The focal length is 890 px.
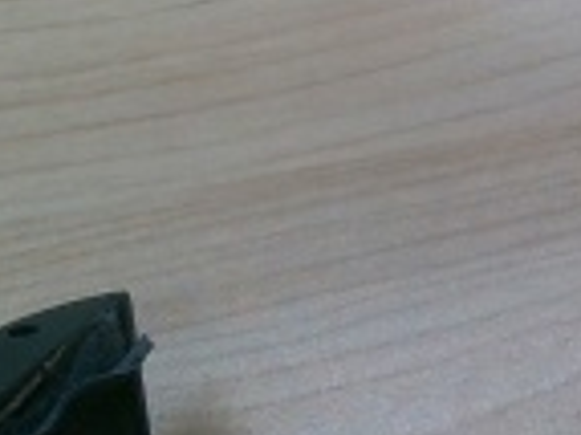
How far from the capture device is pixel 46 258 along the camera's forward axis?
119mm

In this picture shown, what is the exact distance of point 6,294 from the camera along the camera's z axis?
0.118 metres

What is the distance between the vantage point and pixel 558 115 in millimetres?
114

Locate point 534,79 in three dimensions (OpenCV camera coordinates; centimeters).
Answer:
(3.3, -1.9, 11.8)

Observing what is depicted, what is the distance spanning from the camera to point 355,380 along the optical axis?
102mm

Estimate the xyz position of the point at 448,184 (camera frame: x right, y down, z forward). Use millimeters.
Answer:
(20, -4, 112)

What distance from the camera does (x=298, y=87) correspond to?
4.91 inches

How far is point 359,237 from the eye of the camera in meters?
0.111

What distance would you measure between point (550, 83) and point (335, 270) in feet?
0.128

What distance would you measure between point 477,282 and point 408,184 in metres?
0.016

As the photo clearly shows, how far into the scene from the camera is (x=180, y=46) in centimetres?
13.2

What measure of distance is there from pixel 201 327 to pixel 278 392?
0.043 ft

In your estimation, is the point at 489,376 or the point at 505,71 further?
the point at 505,71

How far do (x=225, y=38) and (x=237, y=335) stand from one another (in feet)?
0.147

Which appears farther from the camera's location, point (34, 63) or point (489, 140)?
point (34, 63)

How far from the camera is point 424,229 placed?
0.110m

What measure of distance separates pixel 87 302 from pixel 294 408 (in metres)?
0.028

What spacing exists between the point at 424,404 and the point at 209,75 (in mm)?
56

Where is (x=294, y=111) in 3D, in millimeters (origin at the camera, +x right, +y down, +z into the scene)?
(1, -14, 123)

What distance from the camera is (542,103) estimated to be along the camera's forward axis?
0.116m
